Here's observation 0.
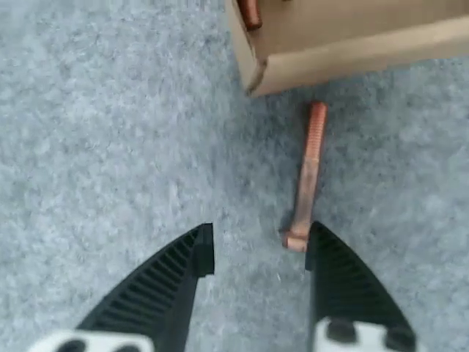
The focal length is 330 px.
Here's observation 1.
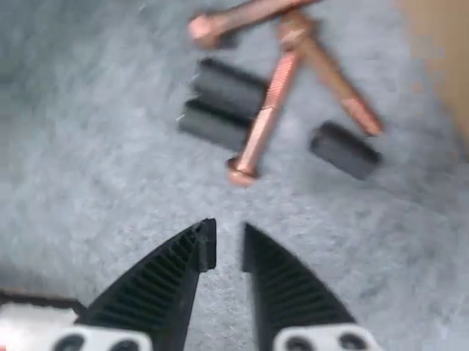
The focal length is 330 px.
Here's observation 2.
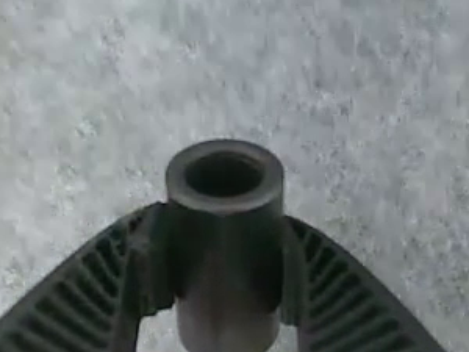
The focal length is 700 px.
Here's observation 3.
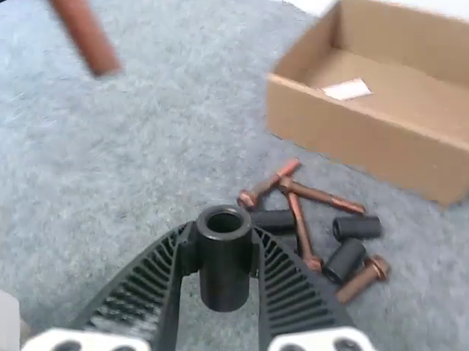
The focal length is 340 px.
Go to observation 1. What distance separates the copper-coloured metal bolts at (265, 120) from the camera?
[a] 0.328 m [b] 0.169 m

[b]

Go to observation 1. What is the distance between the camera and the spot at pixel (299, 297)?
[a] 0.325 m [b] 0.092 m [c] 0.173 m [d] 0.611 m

[b]

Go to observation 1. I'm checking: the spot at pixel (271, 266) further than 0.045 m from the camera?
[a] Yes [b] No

[a]

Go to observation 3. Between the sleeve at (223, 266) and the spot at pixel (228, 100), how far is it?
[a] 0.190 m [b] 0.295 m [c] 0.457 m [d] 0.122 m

[b]

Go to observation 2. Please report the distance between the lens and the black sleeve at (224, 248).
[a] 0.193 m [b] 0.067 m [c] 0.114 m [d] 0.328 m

[c]

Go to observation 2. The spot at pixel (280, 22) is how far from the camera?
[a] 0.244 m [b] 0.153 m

[a]

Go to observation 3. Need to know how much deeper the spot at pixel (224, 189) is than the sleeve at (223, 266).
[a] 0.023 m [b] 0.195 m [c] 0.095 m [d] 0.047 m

[b]

